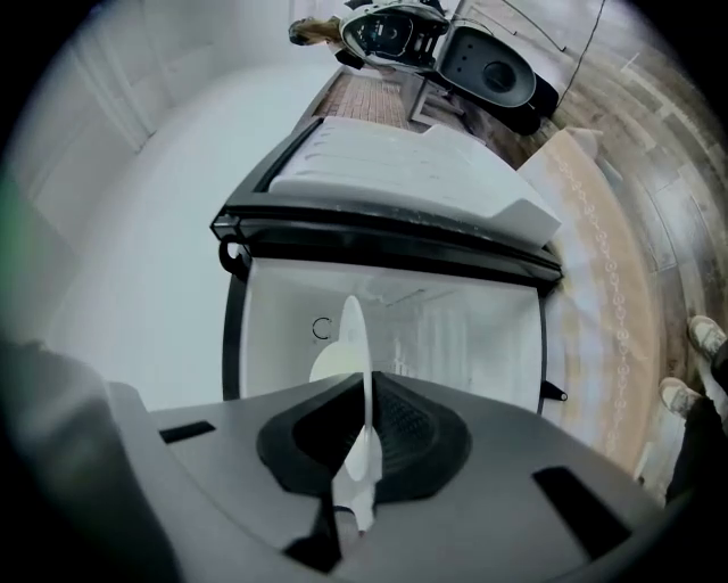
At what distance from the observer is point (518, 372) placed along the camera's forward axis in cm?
25.2

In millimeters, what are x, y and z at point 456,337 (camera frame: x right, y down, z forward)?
(215, 111, 375)

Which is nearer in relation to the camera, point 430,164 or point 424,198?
point 424,198

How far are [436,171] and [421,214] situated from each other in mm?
188

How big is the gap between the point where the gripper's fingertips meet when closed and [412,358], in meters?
0.296

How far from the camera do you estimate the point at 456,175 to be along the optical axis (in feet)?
0.850

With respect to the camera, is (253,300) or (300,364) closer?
(253,300)

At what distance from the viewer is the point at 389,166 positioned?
0.717ft

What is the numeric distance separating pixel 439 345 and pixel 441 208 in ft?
1.055

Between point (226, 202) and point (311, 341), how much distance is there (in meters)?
0.286

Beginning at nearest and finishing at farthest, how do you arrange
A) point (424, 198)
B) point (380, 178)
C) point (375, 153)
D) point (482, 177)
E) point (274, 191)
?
point (274, 191), point (424, 198), point (380, 178), point (375, 153), point (482, 177)

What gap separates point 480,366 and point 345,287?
34.8 cm

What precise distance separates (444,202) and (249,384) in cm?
26.1

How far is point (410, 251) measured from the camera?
15.3 centimetres

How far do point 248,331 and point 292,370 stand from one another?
0.207m

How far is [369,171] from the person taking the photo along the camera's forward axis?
0.198 metres

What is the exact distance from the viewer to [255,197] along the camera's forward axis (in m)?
0.113

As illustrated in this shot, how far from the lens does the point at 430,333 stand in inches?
14.84

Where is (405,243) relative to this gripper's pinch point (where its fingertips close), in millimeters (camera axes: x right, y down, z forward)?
(40, -94, 36)

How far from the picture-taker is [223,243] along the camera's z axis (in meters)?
0.123

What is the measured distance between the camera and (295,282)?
18.6 cm

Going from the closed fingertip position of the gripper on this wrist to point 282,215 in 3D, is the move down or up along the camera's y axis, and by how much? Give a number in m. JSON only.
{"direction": "up", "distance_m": 0.111}

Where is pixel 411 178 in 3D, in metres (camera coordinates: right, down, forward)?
(0.063, -0.160, 0.214)

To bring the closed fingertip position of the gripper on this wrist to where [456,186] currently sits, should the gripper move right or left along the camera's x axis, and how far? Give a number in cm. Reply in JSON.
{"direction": "right", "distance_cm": 15.6}

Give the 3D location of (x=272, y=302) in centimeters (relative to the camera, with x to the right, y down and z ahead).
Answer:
(-10.5, 1.2, 17.7)

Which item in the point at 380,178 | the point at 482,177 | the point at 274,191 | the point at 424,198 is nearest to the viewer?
the point at 274,191

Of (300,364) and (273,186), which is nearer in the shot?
(273,186)
